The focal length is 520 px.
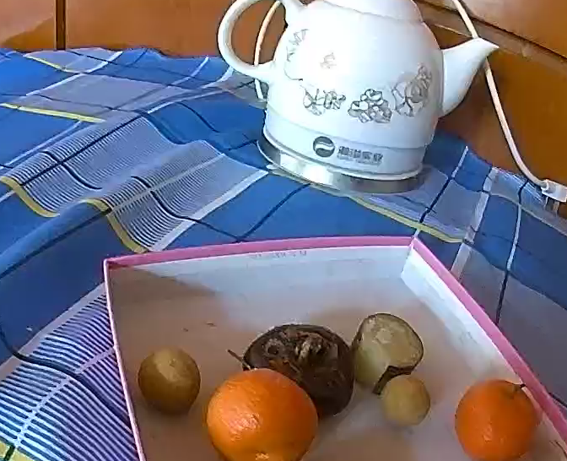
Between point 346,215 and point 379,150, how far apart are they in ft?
0.236

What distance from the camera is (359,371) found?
240 millimetres

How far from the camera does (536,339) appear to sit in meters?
0.313

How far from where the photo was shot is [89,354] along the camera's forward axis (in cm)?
22.4

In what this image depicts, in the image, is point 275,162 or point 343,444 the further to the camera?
point 275,162

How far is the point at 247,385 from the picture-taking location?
7.15 inches

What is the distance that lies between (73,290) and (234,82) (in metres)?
0.430

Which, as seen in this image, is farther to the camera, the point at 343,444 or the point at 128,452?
the point at 343,444

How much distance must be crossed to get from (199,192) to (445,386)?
0.223 metres

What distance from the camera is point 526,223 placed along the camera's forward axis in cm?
46.7

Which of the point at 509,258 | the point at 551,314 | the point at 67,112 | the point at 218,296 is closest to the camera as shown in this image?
the point at 218,296

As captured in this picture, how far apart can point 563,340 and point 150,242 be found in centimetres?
28.7

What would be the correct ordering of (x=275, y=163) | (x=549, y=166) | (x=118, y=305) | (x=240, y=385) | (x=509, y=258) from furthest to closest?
(x=549, y=166)
(x=275, y=163)
(x=509, y=258)
(x=118, y=305)
(x=240, y=385)

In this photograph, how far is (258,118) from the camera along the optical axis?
0.528 metres

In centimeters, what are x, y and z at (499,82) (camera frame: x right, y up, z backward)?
(24.0, 17.9, -53.6)

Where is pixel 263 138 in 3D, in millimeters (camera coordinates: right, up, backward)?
(-17, 86, -479)

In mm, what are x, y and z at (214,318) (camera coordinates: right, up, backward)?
(-36, -46, -265)

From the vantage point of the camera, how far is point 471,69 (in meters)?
0.427

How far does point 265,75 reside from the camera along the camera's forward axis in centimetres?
44.8

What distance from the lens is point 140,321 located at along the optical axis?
25.2cm

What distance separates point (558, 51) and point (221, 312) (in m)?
0.472

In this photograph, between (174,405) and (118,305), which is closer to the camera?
(174,405)

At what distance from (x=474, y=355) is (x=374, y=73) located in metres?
0.228
